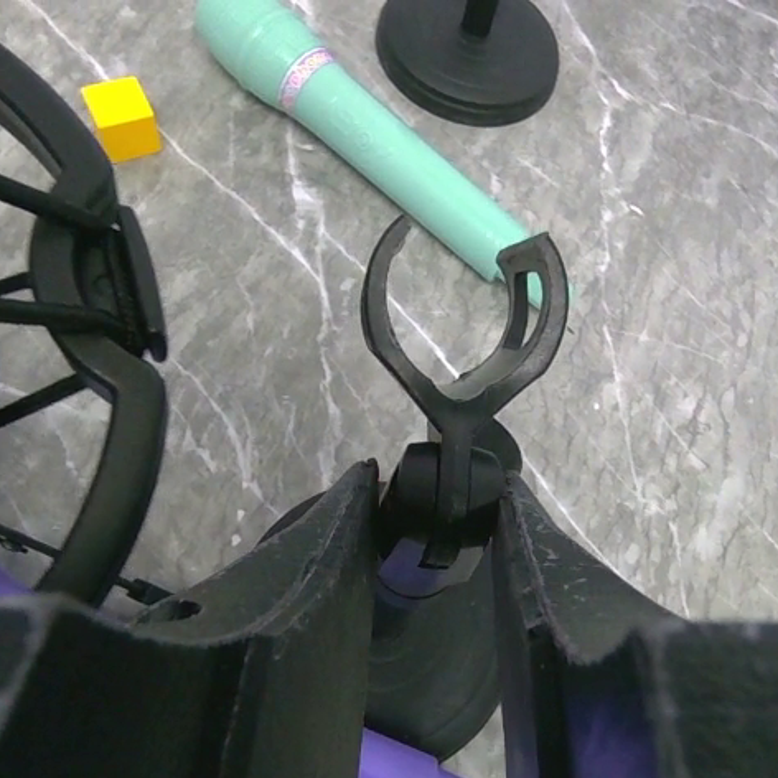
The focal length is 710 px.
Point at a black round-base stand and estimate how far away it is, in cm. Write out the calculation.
Pixel: (465, 50)
Opposite edges: (381, 63), (557, 63)
Size in pixels = 557 − 381 = 176 px
True size ≈ 10.4 cm
Distance = focal length × true size ÷ size in pixels = 710 × 10.4 ÷ 176 = 42.0 cm
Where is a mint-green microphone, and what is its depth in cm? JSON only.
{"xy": [271, 53], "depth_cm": 34.5}
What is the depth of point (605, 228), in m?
0.400
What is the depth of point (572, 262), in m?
0.386
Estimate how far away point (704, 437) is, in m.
0.364
